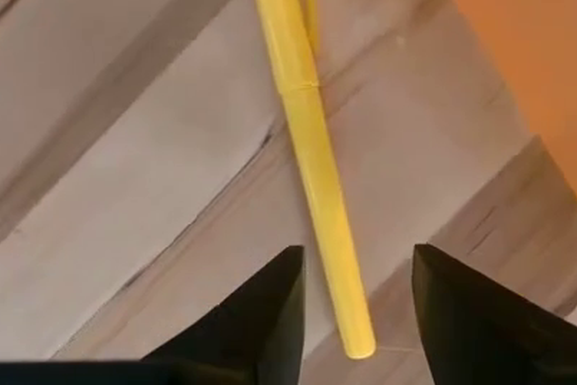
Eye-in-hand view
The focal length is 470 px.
How distant is the yellow pen at x=305, y=112 from the gripper fingertips? In cm, please. Leave out the unit.
Answer: 4.5
